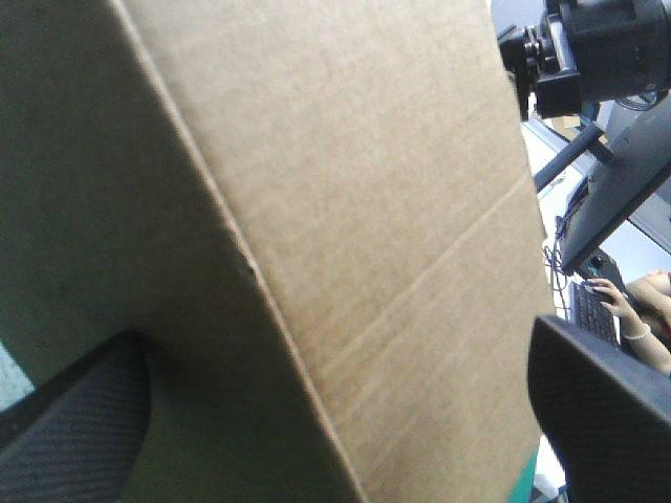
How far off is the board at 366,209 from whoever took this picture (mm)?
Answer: 123 mm.
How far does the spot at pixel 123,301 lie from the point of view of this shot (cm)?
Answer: 11.9 cm.
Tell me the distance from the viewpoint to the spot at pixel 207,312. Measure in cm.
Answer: 10.7 cm.
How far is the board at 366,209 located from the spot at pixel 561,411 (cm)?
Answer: 5.9 cm.
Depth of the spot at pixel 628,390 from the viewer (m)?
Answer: 0.084 m.
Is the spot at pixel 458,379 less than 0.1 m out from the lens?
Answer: No.
